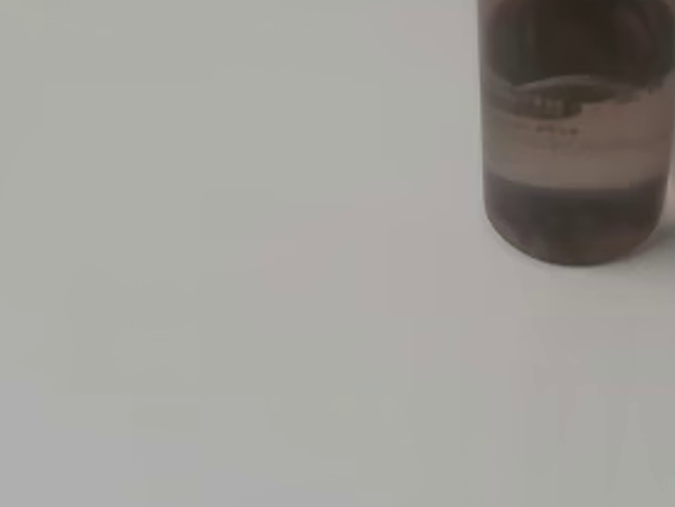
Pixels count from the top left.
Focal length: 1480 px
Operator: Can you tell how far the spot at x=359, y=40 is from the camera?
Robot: ~57.5cm.
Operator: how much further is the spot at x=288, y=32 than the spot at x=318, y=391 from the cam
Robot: ~12.3cm.
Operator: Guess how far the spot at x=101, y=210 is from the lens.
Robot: ~51.7cm.
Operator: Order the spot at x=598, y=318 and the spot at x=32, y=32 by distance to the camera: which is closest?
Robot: The spot at x=598, y=318.
